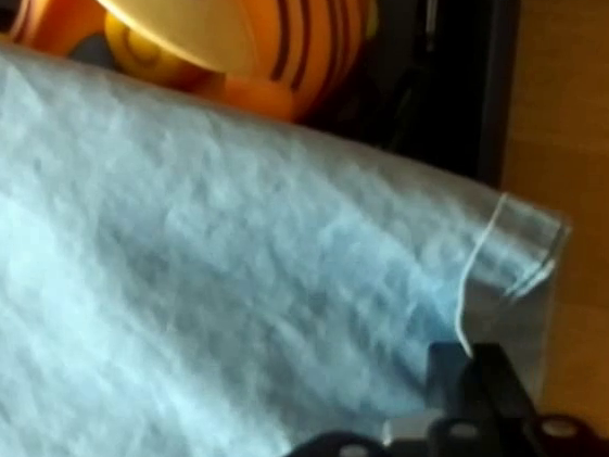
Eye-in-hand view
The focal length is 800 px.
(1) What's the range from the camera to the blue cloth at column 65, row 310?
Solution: 16.3 cm, roughly.
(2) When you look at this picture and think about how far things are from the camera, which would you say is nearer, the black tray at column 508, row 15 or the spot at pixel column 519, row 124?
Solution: It looks like the black tray at column 508, row 15 is nearer.
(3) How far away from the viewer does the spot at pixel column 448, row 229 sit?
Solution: About 15.0 cm from the camera.
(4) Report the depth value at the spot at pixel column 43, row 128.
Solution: Close to 15.8 cm.
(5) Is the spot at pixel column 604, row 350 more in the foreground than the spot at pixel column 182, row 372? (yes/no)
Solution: No.
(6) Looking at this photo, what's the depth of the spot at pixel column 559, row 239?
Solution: About 15.2 cm.
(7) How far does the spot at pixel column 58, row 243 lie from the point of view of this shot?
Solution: The depth is 16.0 cm.
